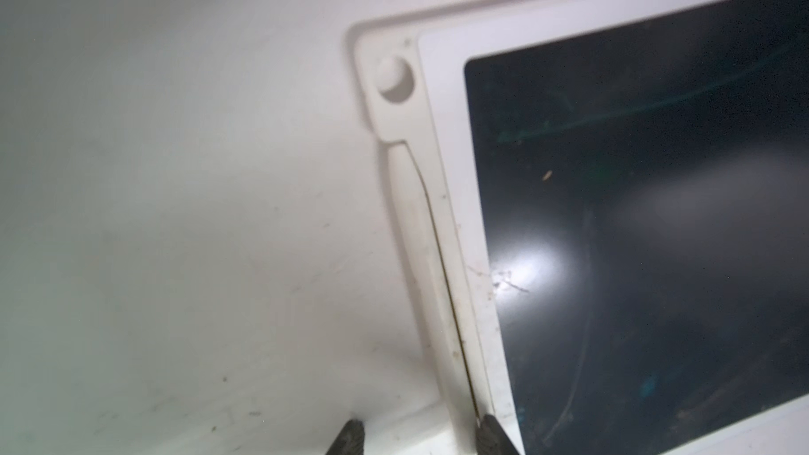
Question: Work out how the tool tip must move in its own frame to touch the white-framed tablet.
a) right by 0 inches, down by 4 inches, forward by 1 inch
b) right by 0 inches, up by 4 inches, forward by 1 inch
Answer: b

